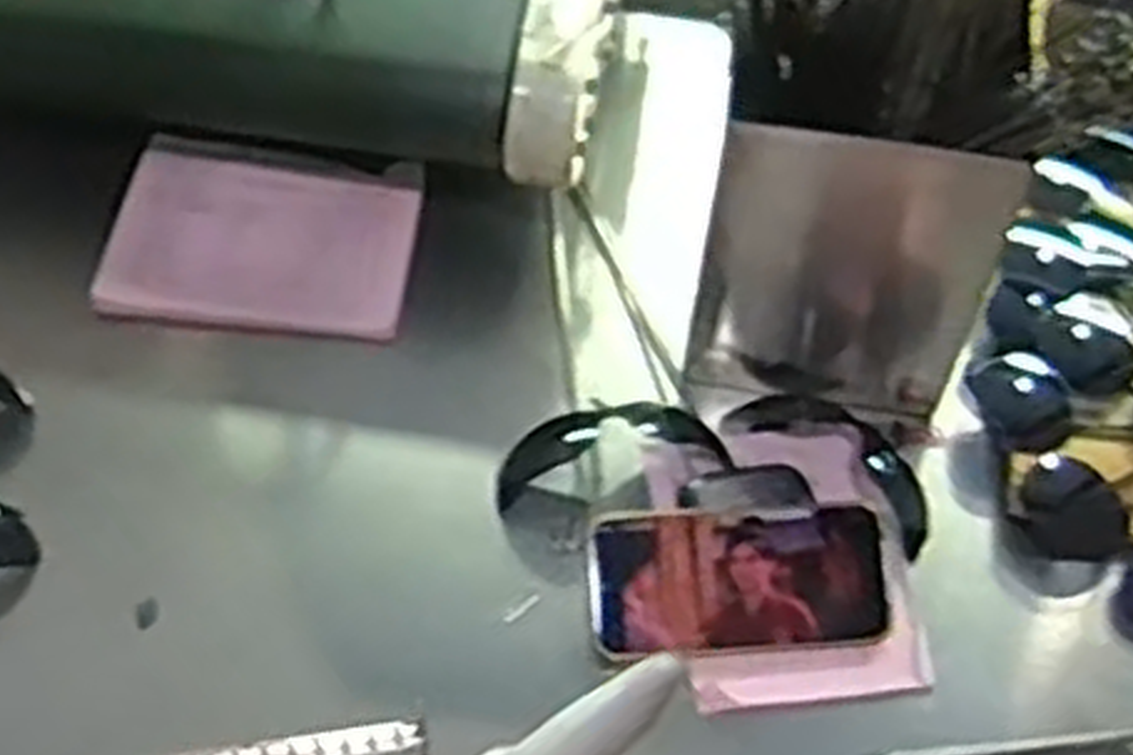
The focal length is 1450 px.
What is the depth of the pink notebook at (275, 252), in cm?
87.7
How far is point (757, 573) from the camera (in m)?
0.752
